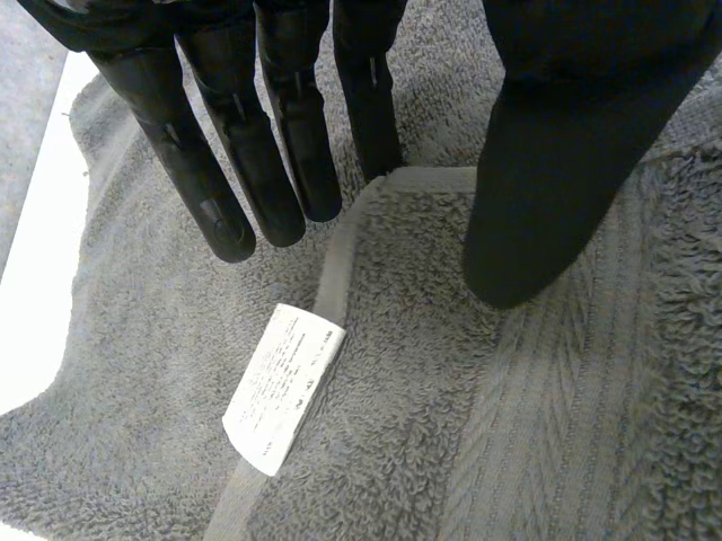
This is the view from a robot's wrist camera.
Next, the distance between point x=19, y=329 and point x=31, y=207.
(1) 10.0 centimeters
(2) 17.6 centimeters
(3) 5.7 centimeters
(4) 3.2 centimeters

2

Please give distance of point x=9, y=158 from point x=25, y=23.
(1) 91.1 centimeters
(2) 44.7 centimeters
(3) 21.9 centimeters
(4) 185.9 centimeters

3

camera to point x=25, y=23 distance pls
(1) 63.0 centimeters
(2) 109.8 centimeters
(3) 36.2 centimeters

1

